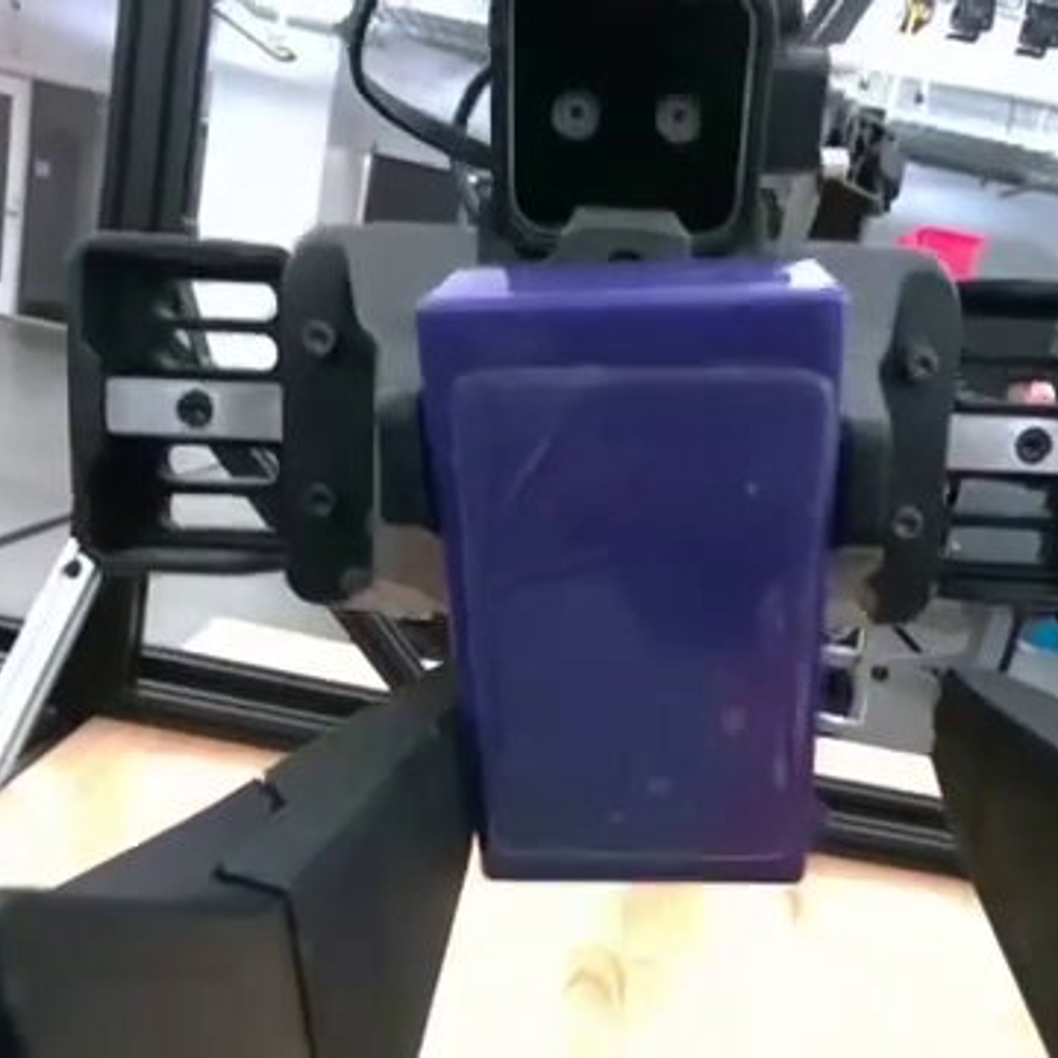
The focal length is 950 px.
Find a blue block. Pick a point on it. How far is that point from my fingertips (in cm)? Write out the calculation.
Where the fingertips would meet: pixel (704, 694), depth ≈ 10.9 cm
Blue block: pixel (630, 380), depth ≈ 7.9 cm
Ahead = object depth − fingertip depth = 7.9 − 10.9 = -3.0 cm
Right of the fingertips ≈ -0.9 cm
Down from the fingertips ≈ -3.1 cm
Distance = √(ahead² + right² + down²) = √((-3.0)² + (-0.9)² + (-3.1)²) = 4.4 cm
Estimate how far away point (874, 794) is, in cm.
63.5
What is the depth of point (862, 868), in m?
0.57
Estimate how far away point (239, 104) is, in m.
4.60
